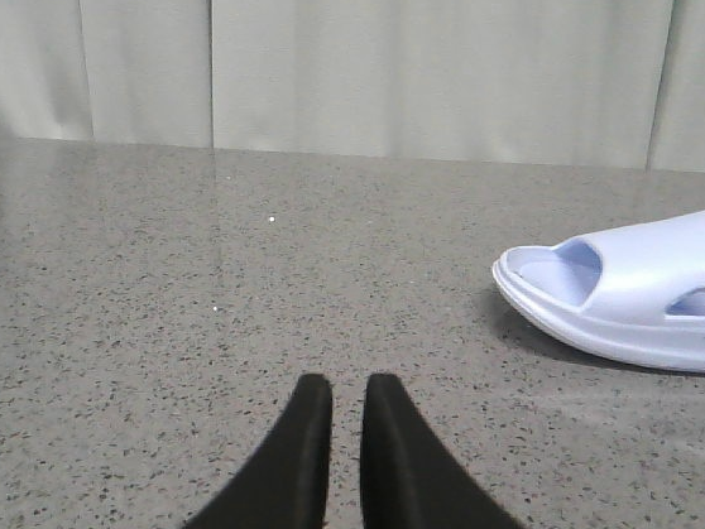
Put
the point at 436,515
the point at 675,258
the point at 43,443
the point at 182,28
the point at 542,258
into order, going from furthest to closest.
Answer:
the point at 182,28 → the point at 542,258 → the point at 675,258 → the point at 43,443 → the point at 436,515

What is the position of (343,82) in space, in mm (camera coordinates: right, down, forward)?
(-9, -177, 599)

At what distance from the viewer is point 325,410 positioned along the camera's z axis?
97 millimetres

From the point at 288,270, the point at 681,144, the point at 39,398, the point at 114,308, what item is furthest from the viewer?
the point at 681,144

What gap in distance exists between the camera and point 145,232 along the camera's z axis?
421mm

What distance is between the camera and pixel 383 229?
44.8 cm

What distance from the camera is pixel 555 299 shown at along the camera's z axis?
0.29 metres

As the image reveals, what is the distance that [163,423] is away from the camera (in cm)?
24.8

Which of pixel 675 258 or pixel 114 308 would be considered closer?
pixel 675 258

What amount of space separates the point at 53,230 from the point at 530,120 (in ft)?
1.44

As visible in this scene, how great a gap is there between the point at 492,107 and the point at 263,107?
22.6 cm

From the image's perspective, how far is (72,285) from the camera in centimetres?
34.9

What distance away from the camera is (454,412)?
262 mm

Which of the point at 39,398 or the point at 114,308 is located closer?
the point at 39,398

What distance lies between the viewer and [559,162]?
2.066 ft

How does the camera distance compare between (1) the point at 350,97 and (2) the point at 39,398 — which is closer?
(2) the point at 39,398

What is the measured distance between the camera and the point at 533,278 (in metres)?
0.33

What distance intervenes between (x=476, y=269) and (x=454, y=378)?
12.3 centimetres

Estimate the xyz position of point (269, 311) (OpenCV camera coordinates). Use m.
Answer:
(-0.044, 0.025, 0.333)

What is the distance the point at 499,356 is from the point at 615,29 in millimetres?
419

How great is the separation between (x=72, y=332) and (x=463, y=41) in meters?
0.45

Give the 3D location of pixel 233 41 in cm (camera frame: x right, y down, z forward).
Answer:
(-11.2, -21.0, 58.0)

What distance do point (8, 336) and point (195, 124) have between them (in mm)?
361
